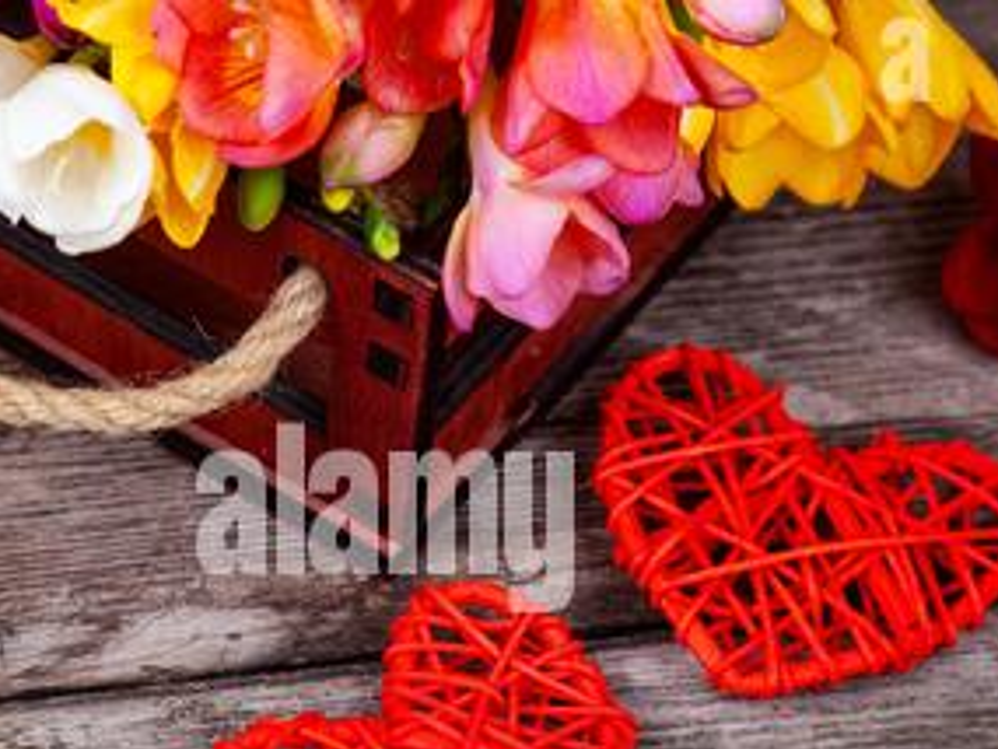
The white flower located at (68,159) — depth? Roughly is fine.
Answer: I'd say 55 cm.
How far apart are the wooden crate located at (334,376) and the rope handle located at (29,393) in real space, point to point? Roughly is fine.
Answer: Looks like 6 cm.
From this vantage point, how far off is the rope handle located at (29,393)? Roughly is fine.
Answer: 59 cm from the camera.
